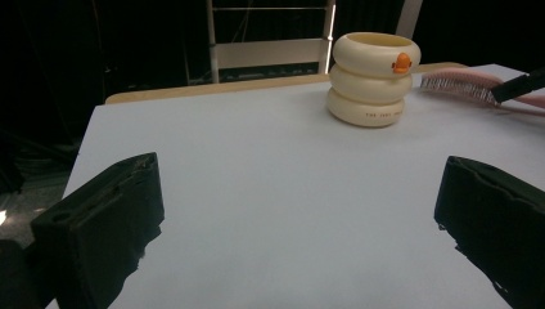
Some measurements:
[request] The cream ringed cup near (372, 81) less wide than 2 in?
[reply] no
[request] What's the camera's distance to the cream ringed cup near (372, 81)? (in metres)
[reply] Around 0.323 m.
